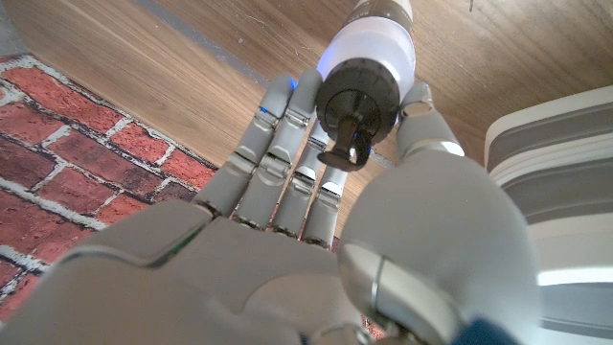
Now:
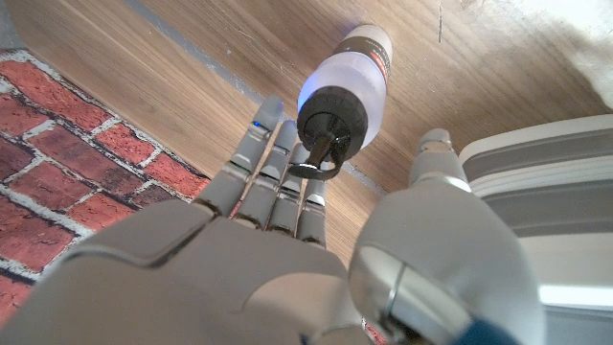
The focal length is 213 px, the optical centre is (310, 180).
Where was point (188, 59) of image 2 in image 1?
[198, 52]
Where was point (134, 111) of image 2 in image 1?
[145, 110]
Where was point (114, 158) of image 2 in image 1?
[131, 158]
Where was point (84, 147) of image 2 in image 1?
[101, 149]
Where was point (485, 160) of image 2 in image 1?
[519, 135]
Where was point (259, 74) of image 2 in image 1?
[273, 61]
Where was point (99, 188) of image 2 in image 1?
[121, 189]
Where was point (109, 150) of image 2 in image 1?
[125, 151]
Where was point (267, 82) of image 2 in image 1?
[282, 70]
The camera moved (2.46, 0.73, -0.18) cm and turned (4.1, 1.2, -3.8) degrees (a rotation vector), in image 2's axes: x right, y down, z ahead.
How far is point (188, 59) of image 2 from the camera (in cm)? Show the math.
Match in image 1: (198, 52)
Lens distortion: small, but non-square pixels can throw off triangulation
Estimated depth: about 32.4 cm
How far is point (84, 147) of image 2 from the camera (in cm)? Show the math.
Match in image 1: (101, 149)
Lens distortion: small
Corrected for the turn = (101, 149) rotated by (-4.1, -1.2, 3.8) degrees = (96, 150)
Disparity in x = 96 - 84 = 12 px
Pixels from centre = 96 - 310 = -214 px
Depth = (focal length * move right - pixels from centre * move ahead) / disparity = (213 * 2.46 - (-214) * (-0.18)) / 12 = (523.98 - 38.52) / 12 = 485.46 / 12 = 40.5 cm
